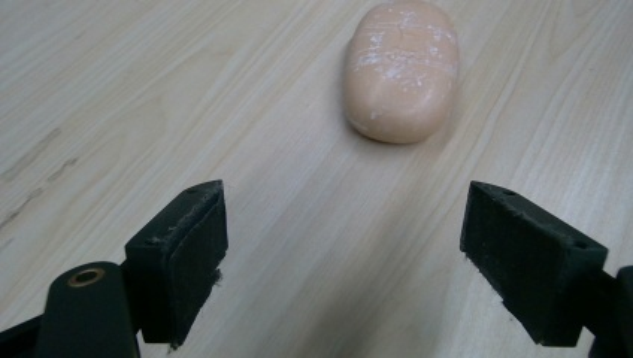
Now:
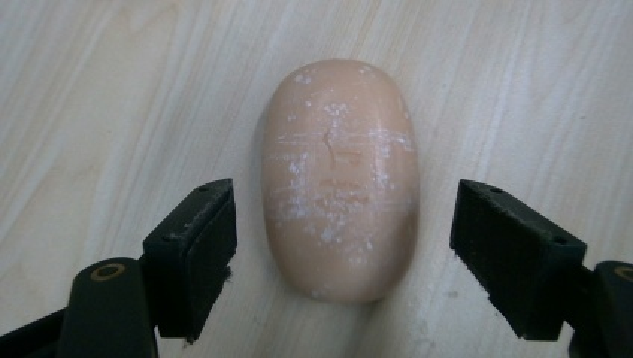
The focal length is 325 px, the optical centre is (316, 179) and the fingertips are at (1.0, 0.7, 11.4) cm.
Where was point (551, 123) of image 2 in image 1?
[565, 69]
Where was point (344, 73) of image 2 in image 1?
[415, 2]
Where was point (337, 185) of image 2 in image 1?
[402, 48]
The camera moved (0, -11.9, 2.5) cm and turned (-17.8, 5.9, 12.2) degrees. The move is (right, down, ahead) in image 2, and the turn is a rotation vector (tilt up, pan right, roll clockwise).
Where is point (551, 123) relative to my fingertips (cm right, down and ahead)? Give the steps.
In image 1: (565, 69)
Lens distortion: small
With the camera's turn undone = (565, 69) rotated by (17.8, -5.9, -12.2) degrees = (515, -104)
Shift in y = -104 − 123 = -227 px
Pixels from centre = -104 − 179 = -283 px
Depth = (focal length × move down − pixels from centre × move ahead) ÷ shift = (325 × (-11.9) − (-283) × 2.5) ÷ (-227) = (-3867.5 − (-707.5)) ÷ (-227) = -3160 ÷ (-227) = 13.9 cm
Right of the camera = (x − centre x) × depth ÷ focal length = (551 − 316) × 13.9 ÷ 325 = 10.1 cm
Down from the camera = (y − centre y) × depth ÷ focal length = (123 − 179) × 13.9 ÷ 325 = -2.4 cm
From the fingertips = (right, down, depth) − fingertips = (10.1, -2.4, 13.9) − (1.0, 0.7, 11.4) = (9.1, -3.1, 2.5) cm
Between the fingers? no
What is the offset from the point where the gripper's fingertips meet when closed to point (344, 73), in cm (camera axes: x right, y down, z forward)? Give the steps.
In image 1: (415, 2)
Lens distortion: small
With the camera's turn undone = (415, 2) rotated by (17.8, -5.9, -12.2) degrees = (340, -174)
Shift in y = -174 − 73 = -247 px
Pixels from centre = -174 − 179 = -353 px
Depth = (focal length × move down − pixels from centre × move ahead) ÷ shift = (325 × (-11.9) − (-353) × 2.5) ÷ (-247) = (-3867.5 − (-882.5)) ÷ (-247) = -2985 ÷ (-247) = 12.1 cm
Right of the camera = (x − centre x) × depth ÷ focal length = (344 − 316) × 12.1 ÷ 325 = 1.0 cm
Down from the camera = (y − centre y) × depth ÷ focal length = (73 − 179) × 12.1 ÷ 325 = -3.9 cm
From the fingertips = (right, down, depth) − fingertips = (1.0, -3.9, 12.1) − (1.0, 0.7, 11.4) = (0.0, -4.6, 0.7) cm
Between the fingers? no
